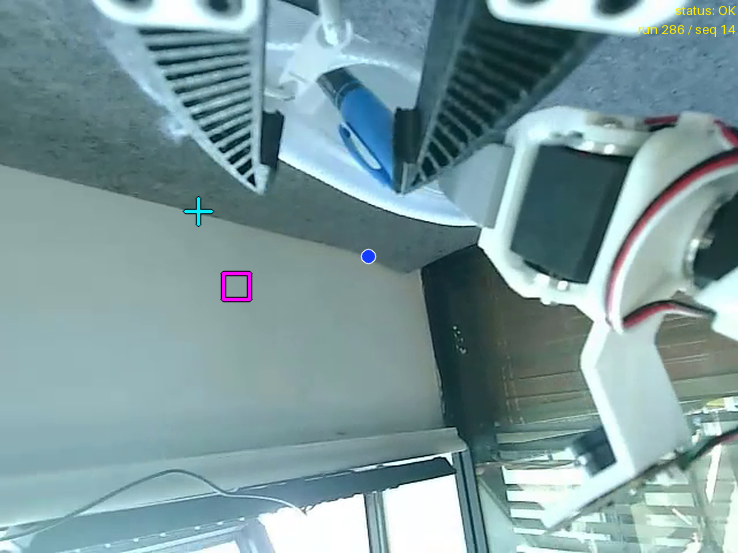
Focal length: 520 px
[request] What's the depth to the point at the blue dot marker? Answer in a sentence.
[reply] From the lens, the point at the blue dot marker is about 70.9 cm away.
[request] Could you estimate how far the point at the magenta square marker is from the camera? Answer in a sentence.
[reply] The photo places the point at the magenta square marker at a depth of 55.1 cm.
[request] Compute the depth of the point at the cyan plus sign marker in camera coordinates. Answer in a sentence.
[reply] The distance between the lens and the point at the cyan plus sign marker is 52.7 cm.
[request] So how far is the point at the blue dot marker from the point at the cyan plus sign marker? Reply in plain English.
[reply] Straight-line distance, the point at the blue dot marker to the point at the cyan plus sign marker: 25.6 cm.
